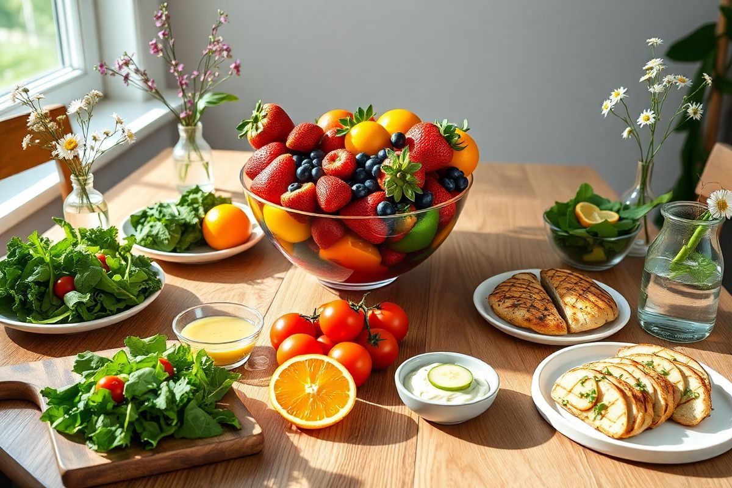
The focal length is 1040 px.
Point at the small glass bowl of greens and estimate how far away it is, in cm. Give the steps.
Pixel: (594, 235)
Opposite edges: (549, 238), (670, 196)
Apparent size = sqrt((670 - 549)**2 + (238 - 196)**2) = 128 px
Physical size ~ 16.7 cm
Distance from the camera = focal length * physical size / apparent size = 1040 * 16.7 / 128 = 135.7 cm
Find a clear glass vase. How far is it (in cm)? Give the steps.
Pixel: (681, 275)
Opposite edges: (674, 341), (692, 202)
Apparent size = sqrt((692 - 674)**2 + (341 - 202)**2) = 140 px
Physical size ~ 15.7 cm
Distance from the camera = focal length * physical size / apparent size = 1040 * 15.7 / 140 = 116.6 cm
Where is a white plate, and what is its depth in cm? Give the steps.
Pixel: (546, 338)
Opposite edges: (473, 301), (623, 326)
Apparent size = sqrt((623 - 473)**2 + (326 - 301)**2) = 152 px
Physical size ~ 17.6 cm
Distance from the camera = focal length * physical size / apparent size = 1040 * 17.6 / 152 = 120.4 cm
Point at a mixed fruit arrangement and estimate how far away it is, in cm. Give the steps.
Pixel: (355, 187)
Opposite edges: (244, 180), (463, 194)
Apparent size = sqrt((463 - 244)**2 + (194 - 180)**2) = 219 px
Physical size ~ 25.6 cm
Distance from the camera = focal length * physical size / apparent size = 1040 * 25.6 / 219 = 121.6 cm
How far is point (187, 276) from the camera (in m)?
1.33
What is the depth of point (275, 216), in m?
1.21
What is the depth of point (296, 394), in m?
1.04
